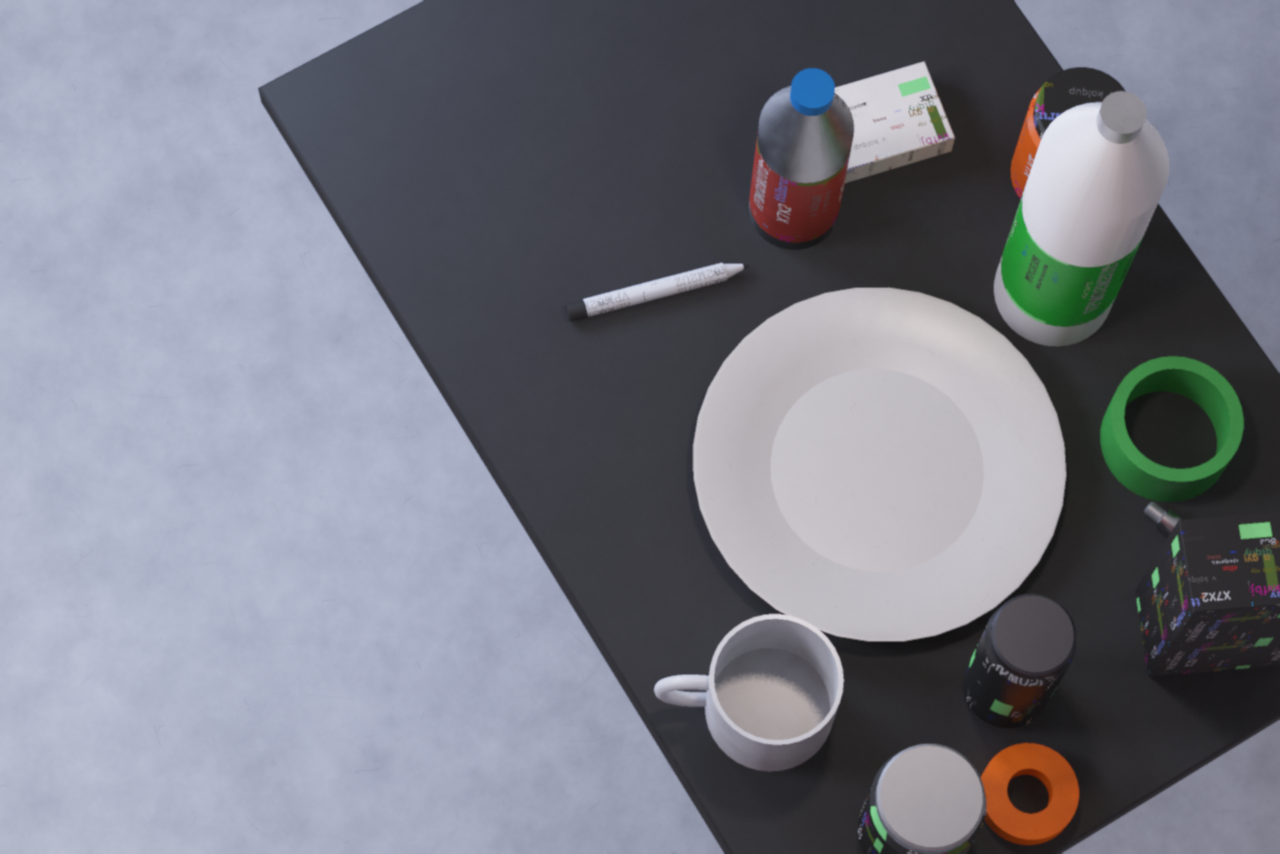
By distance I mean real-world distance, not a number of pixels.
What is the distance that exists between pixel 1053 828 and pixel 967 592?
178 mm

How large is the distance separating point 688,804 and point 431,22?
98.3cm

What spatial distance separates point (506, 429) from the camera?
7.171ft

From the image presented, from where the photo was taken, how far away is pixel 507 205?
2.243m

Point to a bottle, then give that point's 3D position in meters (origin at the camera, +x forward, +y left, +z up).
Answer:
[1081, 220], at (1.998, -0.293, 0.137)

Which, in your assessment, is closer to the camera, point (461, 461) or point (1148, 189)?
point (1148, 189)

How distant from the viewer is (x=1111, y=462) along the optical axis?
7.126ft

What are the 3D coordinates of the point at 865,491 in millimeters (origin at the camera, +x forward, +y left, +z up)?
(2170, -163, -47)

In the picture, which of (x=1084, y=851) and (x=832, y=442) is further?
(x=1084, y=851)

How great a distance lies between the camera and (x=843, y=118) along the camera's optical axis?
2092mm

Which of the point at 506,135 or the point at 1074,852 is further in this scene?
the point at 1074,852

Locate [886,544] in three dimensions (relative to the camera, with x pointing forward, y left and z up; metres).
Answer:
(2.157, -0.177, -0.084)

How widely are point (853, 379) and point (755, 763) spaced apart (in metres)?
0.300

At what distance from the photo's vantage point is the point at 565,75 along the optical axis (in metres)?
2.279

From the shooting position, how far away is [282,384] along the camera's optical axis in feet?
10.194

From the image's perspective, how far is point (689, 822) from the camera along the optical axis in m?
2.964

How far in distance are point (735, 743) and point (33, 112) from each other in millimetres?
1453

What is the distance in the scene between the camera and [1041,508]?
7.062 feet
